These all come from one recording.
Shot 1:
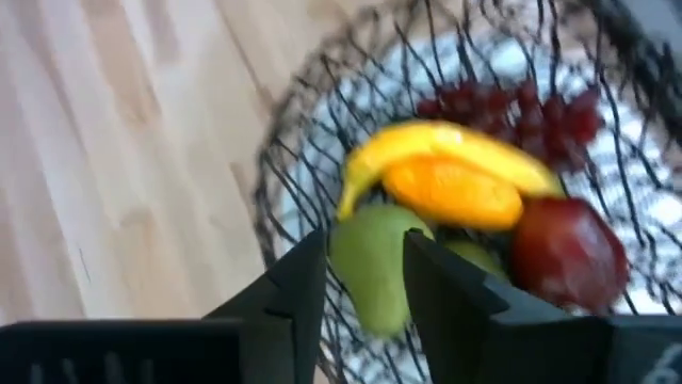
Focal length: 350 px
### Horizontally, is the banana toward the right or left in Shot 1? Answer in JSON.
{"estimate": "right"}

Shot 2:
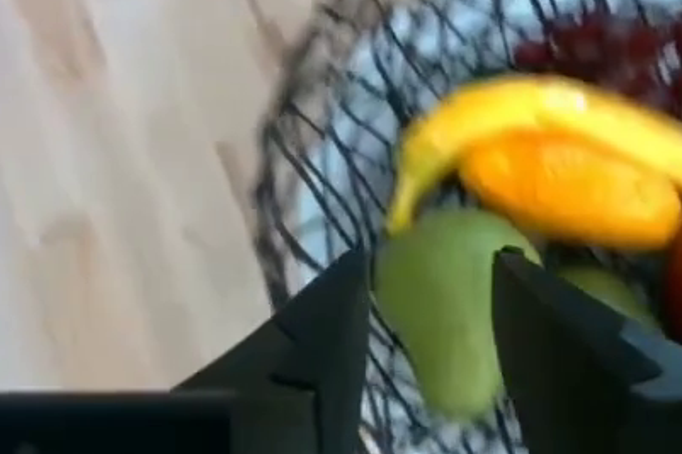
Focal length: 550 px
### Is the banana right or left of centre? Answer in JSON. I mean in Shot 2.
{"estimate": "right"}

